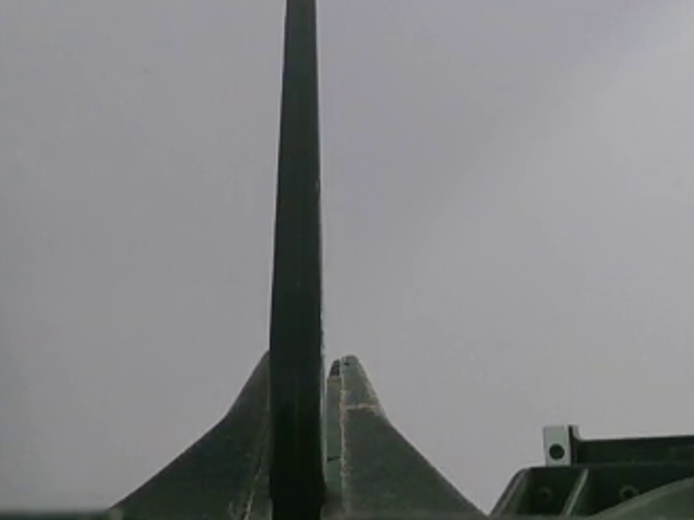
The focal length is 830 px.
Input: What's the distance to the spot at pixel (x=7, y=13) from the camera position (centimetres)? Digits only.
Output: 70.4
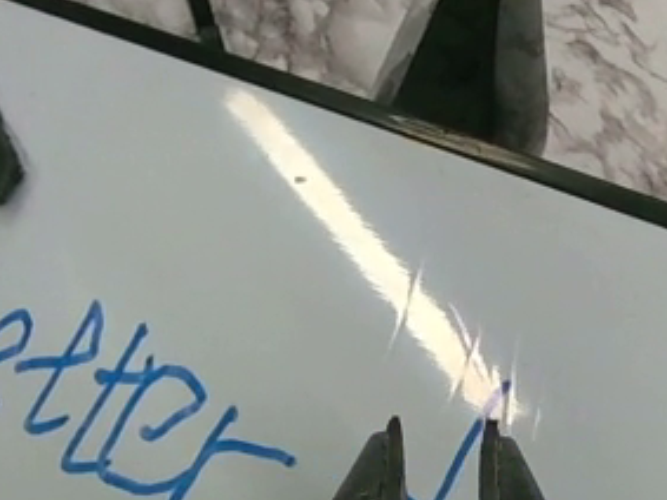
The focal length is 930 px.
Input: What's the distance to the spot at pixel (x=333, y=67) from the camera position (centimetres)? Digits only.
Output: 67.2
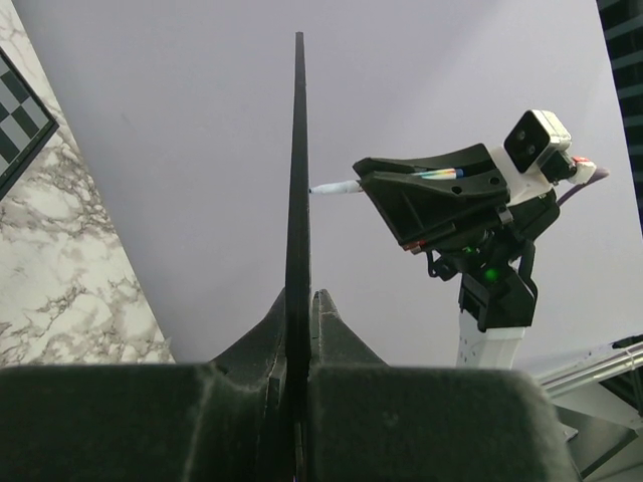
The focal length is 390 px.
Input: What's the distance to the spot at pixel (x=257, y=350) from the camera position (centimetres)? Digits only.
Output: 8.7
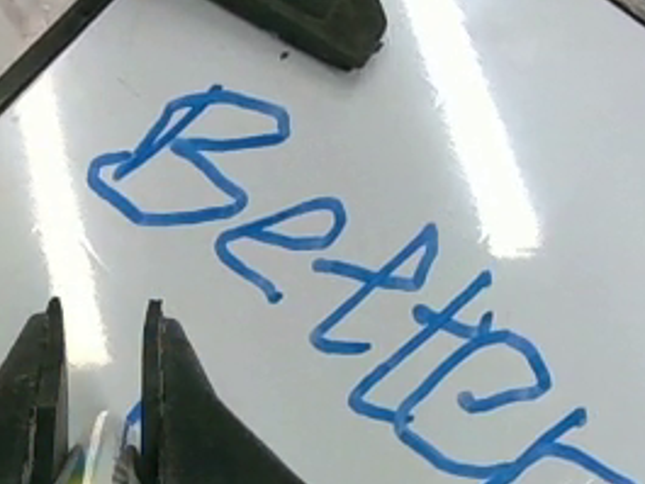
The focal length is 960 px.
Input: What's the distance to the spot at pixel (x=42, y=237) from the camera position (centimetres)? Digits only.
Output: 20.1
